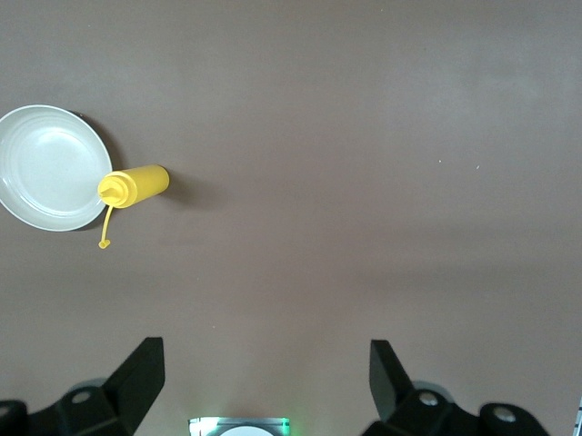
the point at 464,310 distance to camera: 63.4 cm
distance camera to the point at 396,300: 62.8 cm
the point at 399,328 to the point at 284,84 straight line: 47.0 cm
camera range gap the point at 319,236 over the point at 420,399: 49.6 cm
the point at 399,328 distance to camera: 64.1 cm
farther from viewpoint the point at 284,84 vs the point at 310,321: the point at 310,321
